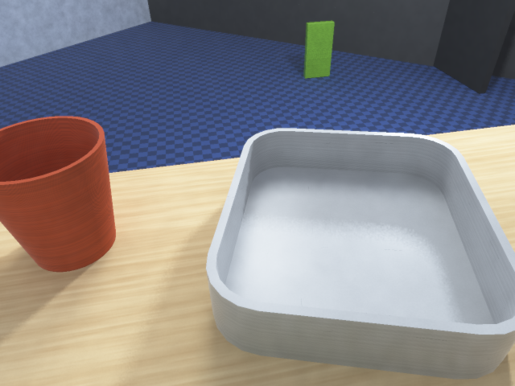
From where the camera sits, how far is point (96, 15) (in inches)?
125.83

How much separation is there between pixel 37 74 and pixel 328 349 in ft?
9.677

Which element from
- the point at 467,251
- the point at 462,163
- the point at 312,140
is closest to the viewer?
the point at 467,251

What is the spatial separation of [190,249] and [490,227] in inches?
7.64

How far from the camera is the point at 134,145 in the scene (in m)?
1.782

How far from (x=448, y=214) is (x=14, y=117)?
2.316 metres

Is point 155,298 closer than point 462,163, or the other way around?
point 155,298

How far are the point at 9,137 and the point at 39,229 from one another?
0.074 metres

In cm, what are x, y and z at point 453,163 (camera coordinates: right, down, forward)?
(15.1, -2.3, 29.6)

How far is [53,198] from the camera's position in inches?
8.55

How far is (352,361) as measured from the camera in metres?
0.200

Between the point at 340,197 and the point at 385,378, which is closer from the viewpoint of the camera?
the point at 385,378

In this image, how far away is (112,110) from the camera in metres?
2.090

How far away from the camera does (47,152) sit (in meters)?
0.273

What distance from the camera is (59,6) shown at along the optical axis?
9.574 feet

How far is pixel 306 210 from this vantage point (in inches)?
11.90

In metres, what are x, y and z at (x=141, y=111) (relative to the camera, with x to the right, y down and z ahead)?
(-0.628, -0.441, 2.073)
